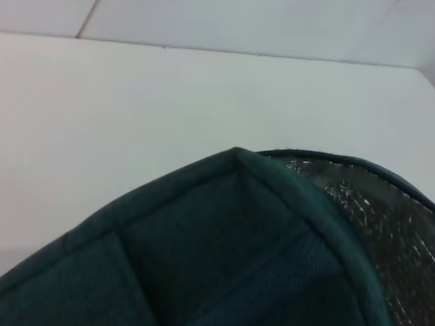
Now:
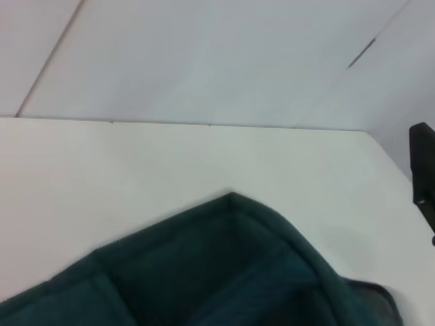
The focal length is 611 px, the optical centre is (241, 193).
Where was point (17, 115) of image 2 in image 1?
[78, 36]
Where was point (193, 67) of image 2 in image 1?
out of view
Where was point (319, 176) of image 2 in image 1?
[366, 110]
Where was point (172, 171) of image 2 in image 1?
[221, 97]
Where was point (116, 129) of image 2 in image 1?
[169, 55]
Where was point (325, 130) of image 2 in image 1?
[375, 66]
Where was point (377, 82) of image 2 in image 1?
[429, 16]
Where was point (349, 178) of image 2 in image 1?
[397, 114]
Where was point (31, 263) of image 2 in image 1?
[92, 169]
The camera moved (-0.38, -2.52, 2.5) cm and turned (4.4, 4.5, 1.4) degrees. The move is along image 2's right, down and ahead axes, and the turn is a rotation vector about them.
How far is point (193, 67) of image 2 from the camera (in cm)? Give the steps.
In image 1: out of view, so can't triangulate
Depth by eye ≈ 54.4 cm
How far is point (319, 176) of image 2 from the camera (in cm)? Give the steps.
In image 1: (366, 110)
Lens distortion: small
Corrected for the turn = (366, 110) rotated by (-4.4, -4.5, -1.4) degrees = (314, 156)
Parallax in y = 156 - 176 = -20 px
Pixels from centre = 156 - 193 = -37 px
Depth = (focal length · move down - pixels from centre · move ahead) / parallax = (611 · (-2.52) - (-37) · 2.5) / (-20) = (-1539.72 - (-92.5)) / (-20) = -1447.22 / (-20) = 72.4 cm
